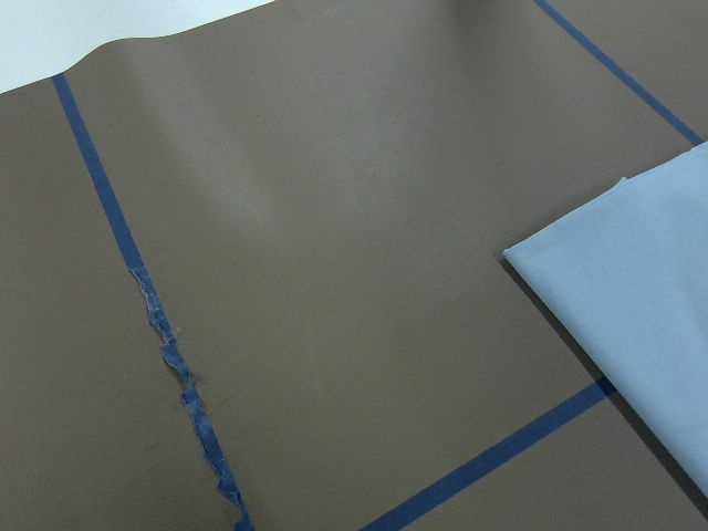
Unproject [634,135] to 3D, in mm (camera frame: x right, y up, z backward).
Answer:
(210, 100, -385)

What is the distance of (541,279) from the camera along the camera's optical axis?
32.5 centimetres

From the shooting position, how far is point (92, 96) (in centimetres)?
39.6

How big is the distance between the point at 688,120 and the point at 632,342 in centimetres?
20.3

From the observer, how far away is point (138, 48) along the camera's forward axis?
0.421 metres

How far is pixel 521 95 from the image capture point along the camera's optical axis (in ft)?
1.322

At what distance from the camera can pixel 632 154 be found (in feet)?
1.236

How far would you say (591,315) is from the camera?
31.3 centimetres

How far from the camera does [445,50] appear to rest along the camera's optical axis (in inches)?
16.78

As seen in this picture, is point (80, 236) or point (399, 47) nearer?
point (80, 236)

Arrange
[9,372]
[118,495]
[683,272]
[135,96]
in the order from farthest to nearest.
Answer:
[135,96], [683,272], [9,372], [118,495]

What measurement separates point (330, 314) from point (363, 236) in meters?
0.060

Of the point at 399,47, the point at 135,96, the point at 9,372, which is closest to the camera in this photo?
the point at 9,372

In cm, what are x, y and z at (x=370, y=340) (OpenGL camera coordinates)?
(0.9, -4.3, -30.7)

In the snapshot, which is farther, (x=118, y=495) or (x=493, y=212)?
(x=493, y=212)

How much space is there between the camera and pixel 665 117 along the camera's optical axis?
15.53 inches

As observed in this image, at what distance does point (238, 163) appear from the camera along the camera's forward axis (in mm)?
368

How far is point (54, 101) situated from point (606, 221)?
413mm

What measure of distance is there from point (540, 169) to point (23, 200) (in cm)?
36.0

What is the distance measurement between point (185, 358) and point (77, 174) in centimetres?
16.5

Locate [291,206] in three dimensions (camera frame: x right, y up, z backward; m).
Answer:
(-0.043, 0.043, -0.352)

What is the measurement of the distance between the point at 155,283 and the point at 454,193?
0.207 metres

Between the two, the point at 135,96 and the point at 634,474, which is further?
the point at 135,96
